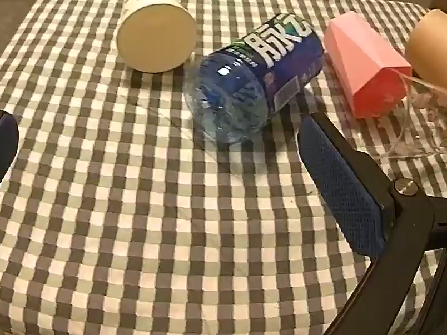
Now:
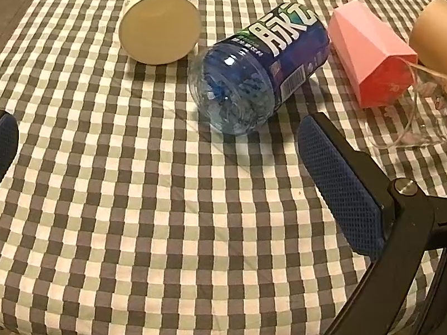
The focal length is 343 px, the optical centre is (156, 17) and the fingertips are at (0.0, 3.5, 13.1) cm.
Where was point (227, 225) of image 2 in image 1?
[219, 232]
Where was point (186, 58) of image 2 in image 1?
[182, 67]
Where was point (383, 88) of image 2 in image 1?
[377, 99]
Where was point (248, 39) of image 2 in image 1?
[243, 50]
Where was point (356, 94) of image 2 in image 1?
[350, 104]
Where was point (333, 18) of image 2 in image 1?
[329, 28]
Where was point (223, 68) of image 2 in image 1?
[218, 77]
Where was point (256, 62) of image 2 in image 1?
[250, 73]
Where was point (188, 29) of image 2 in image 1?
[184, 39]
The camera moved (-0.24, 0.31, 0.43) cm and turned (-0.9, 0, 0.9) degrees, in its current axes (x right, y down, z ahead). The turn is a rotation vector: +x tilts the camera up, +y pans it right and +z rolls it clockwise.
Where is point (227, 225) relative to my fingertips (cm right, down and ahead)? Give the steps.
In image 1: (219, 232)
Lens distortion: too large to triangulate
Depth ≈ 18.7 cm
Right of the camera ≈ 4.5 cm
Down from the camera ≈ 13.3 cm
Offset = (right, down, depth) - fingertips = (4.5, 13.3, 18.7) - (0.0, 3.5, 13.1) = (4.5, 9.8, 5.6) cm
Is that point where the fingertips would close? no
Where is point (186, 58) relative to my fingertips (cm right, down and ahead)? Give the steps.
In image 1: (182, 67)
Lens distortion: small
With the camera's turn undone = (182, 67) rotated by (0.9, 0, -0.9) degrees = (183, 61)
Parallax in x = 183 - 186 = -3 px, too small to triangulate
Depth ≈ 32.0 cm
Right of the camera = (x - centre x) × depth / focal length = (186 - 156) × 32.0 / 343 = 2.8 cm
Down from the camera = (y - centre y) × depth / focal length = (58 - 17) × 32.0 / 343 = 3.8 cm
Offset = (right, down, depth) - fingertips = (2.8, 3.8, 32.0) - (0.0, 3.5, 13.1) = (2.8, 0.3, 18.9) cm
Is that point where the fingertips would close? no
